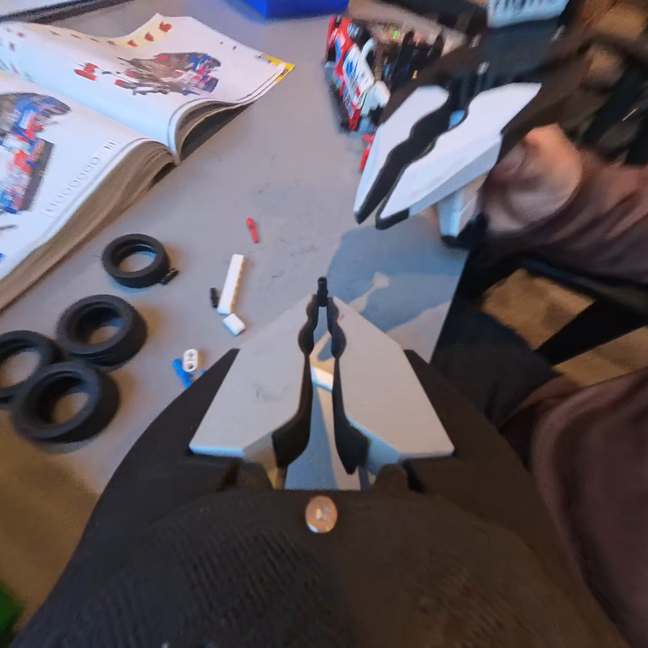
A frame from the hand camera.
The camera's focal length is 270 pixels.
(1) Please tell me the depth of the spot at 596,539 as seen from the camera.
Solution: 16.8 cm
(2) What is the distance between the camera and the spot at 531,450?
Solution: 22.8 cm
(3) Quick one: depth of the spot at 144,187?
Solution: 24.4 cm
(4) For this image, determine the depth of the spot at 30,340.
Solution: 16.7 cm
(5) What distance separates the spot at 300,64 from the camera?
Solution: 39.4 cm
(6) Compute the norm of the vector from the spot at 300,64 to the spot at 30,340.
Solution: 47.1 cm
